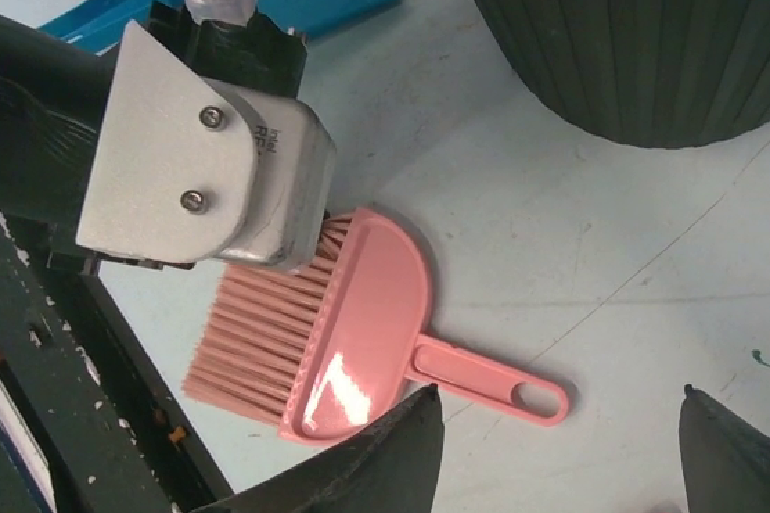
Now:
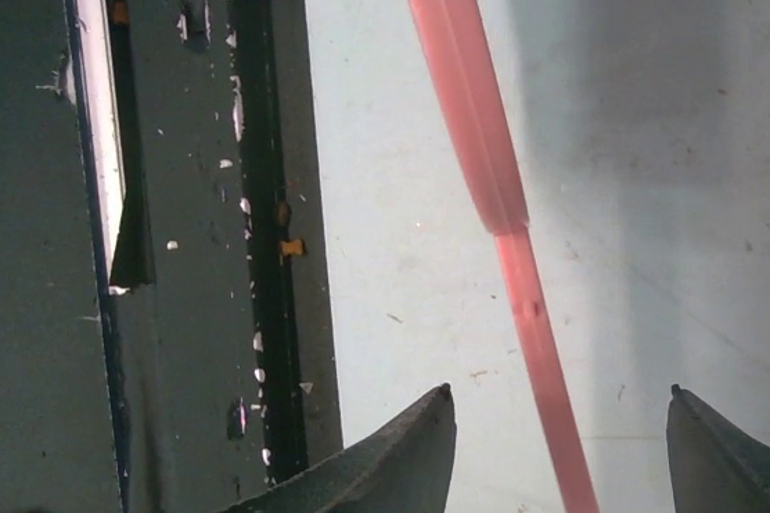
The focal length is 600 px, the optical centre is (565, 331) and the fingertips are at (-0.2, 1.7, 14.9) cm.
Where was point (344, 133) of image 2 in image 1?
[160, 339]
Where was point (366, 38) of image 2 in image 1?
[144, 272]
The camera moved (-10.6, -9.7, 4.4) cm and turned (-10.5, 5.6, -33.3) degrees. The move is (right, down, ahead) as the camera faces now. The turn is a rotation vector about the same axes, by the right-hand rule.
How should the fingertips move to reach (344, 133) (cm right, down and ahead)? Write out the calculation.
Match in image 1: (160, 339)
Lens distortion: small
Without the rotation = (160, 339) rotated by (10.5, -5.6, 33.3) degrees = (152, -42)
Shift in x = 152 - 344 = -192 px
Pixels from centre = 152 - 565 = -413 px
Depth = (focal length * move right - pixels from centre * move ahead) / shift = (600 * (-10.6) - (-413) * 4.4) / (-192) = (-6360 - (-1817.2)) / (-192) = -4542.8 / (-192) = 23.7 cm
Right of the camera = (x - centre x) * depth / focal length = (344 - 565) * 23.7 / 600 = -8.7 cm
Down from the camera = (y - centre y) * depth / focal length = (133 - 331) * 23.7 / 600 = -7.8 cm
Offset = (right, down, depth) - fingertips = (-8.7, -7.8, 23.7) - (-0.2, 1.7, 14.9) = (-8.5, -9.5, 8.8) cm
Between the fingers? no
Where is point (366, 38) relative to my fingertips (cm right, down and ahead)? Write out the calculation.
Match in image 1: (144, 272)
Lens distortion: small
Without the rotation = (144, 272) rotated by (10.5, -5.6, 33.3) degrees = (170, -125)
Shift in x = 170 - 366 = -196 px
Pixels from centre = 170 - 565 = -395 px
Depth = (focal length * move right - pixels from centre * move ahead) / shift = (600 * (-10.6) - (-395) * 4.4) / (-196) = (-6360 - (-1738)) / (-196) = -4622 / (-196) = 23.6 cm
Right of the camera ≈ -7.9 cm
Down from the camera ≈ -11.7 cm
Offset = (right, down, depth) - fingertips = (-7.9, -11.7, 23.6) - (-0.2, 1.7, 14.9) = (-7.7, -13.4, 8.7) cm
Between the fingers? no
